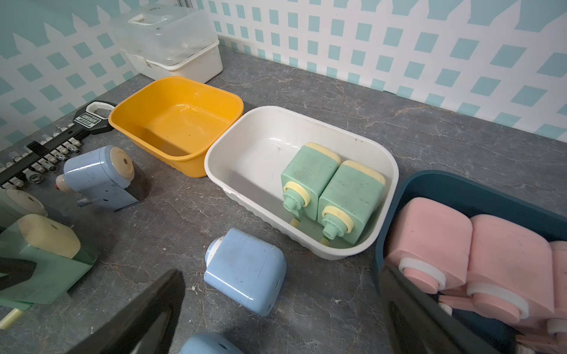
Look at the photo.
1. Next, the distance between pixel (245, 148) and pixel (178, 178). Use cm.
About 12.9 cm
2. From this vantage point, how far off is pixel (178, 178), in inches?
About 13.9 in
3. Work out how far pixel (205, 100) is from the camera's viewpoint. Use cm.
About 43.9 cm
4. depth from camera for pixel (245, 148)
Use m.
About 0.365 m
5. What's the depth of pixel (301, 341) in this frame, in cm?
About 21.1 cm
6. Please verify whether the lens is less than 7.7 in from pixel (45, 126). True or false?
False
